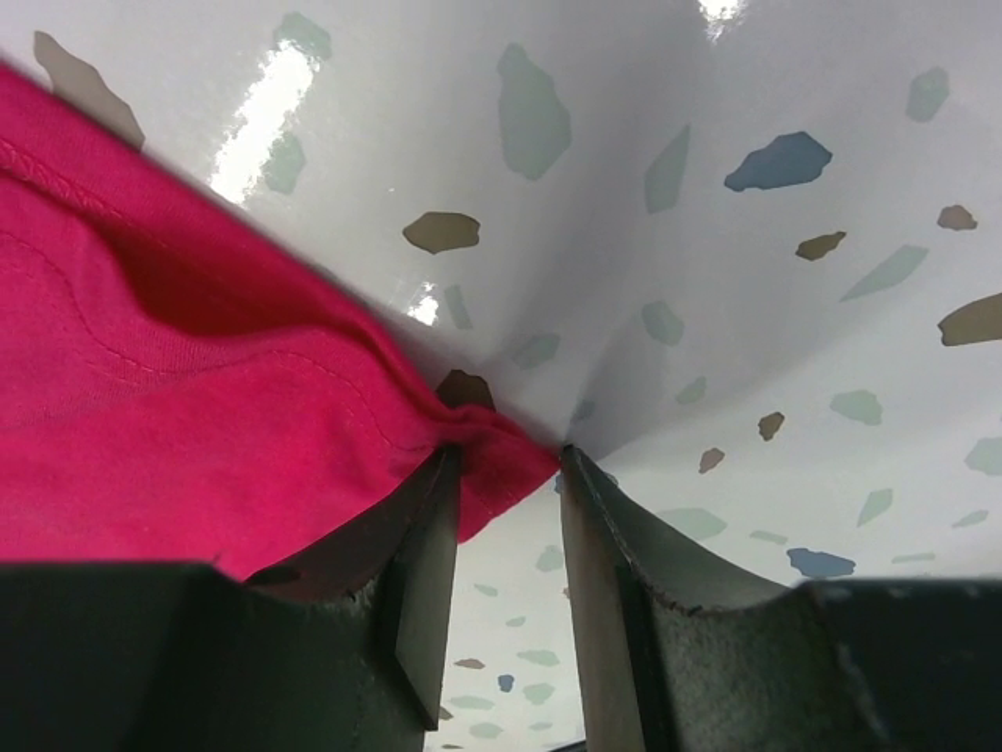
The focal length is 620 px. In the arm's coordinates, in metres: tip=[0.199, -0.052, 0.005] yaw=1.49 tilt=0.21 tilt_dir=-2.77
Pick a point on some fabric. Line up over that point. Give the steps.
Fabric: at (204, 403)
Spot straight below the gripper: (507, 459)
Offset right in the image: about -0.069 m
Offset up in the image: about 0.015 m
Image right, in the arm's axes = (cos(yaw), sin(yaw)) = (cos(1.49), sin(1.49)) = (0.081, 0.997)
Image up, in the arm's axes = (-sin(yaw), cos(yaw)) = (-0.997, 0.081)
Move = offset right * image right + offset up * image up = -0.069 * (0.081, 0.997) + 0.015 * (-0.997, 0.081) = (-0.021, -0.068) m
Goal = tip + move = (0.199, -0.052) + (-0.021, -0.068) = (0.178, -0.120) m
Distance to move = sqrt((-0.021)^2 + (-0.068)^2) = 0.071 m
Already lined up (within 0.02 m)? 0.071 >= 0.02, so no
